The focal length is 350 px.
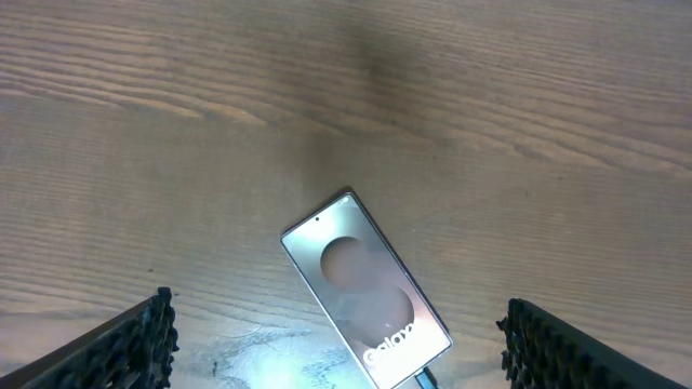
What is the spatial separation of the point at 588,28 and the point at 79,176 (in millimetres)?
530

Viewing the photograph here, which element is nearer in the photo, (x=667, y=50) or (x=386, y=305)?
(x=386, y=305)

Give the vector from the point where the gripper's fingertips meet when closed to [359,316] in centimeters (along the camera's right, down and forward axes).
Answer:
(1.0, 7.1, 20.9)

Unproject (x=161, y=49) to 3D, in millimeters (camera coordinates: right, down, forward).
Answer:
(-182, -142, 338)

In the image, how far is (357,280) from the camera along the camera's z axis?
0.308 metres

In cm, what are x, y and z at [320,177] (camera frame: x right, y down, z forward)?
(-2.6, -1.6, 32.9)

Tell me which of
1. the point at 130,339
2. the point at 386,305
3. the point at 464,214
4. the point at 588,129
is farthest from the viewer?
the point at 588,129

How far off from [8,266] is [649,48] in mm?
659

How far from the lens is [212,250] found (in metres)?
0.313

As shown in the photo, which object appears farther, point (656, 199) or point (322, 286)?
point (656, 199)

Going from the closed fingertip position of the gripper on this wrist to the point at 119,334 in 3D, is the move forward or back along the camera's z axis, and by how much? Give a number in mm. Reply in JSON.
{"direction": "back", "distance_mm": 21}

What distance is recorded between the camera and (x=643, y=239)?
340mm

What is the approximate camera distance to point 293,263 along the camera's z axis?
0.316 m

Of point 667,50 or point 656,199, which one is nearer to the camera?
point 656,199

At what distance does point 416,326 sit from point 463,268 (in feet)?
0.227

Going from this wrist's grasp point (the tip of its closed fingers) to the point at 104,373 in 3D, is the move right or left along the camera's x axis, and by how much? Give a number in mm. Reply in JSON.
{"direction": "left", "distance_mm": 49}

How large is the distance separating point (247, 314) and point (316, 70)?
237mm

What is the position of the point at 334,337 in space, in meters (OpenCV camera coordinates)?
(-0.013, 0.126, 0.309)

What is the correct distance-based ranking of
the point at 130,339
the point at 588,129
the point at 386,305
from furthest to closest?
the point at 588,129, the point at 386,305, the point at 130,339

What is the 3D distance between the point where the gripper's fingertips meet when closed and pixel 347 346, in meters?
0.234

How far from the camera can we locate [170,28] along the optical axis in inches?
13.45

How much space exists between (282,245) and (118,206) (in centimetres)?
15.3

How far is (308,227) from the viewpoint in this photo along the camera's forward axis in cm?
31.2

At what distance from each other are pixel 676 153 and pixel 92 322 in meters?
0.579

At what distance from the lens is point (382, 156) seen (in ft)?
1.102

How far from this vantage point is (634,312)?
1.079 feet

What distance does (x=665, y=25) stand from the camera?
14.92 inches
